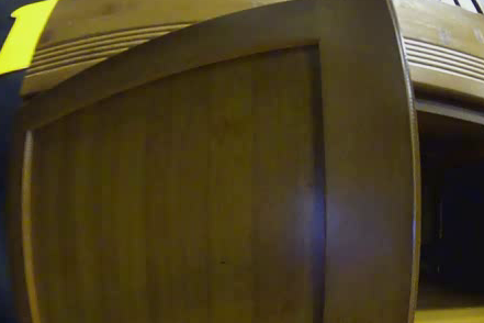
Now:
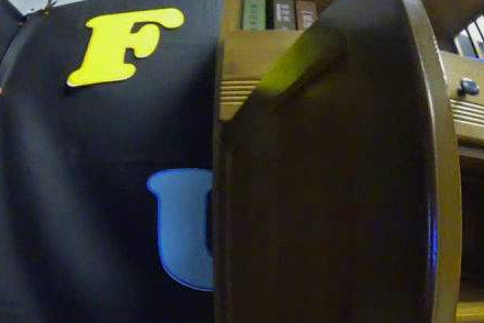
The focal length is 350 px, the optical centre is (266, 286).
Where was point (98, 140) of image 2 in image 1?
[5, 128]
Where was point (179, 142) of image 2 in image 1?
hidden
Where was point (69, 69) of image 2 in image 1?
out of view
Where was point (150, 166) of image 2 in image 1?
hidden
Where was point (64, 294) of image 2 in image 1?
out of view
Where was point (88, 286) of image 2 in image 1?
out of view
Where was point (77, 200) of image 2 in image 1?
out of view
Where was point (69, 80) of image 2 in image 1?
out of view
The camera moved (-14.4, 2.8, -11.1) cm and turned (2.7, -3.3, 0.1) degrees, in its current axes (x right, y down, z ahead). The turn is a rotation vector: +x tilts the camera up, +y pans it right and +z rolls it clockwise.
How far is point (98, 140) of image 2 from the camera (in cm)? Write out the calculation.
In image 1: (5, 128)
Lens distortion: too large to triangulate
Depth by eye: about 69.7 cm
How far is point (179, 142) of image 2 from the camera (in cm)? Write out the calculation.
In image 1: hidden, so can't triangulate
Depth by eye: about 71.7 cm
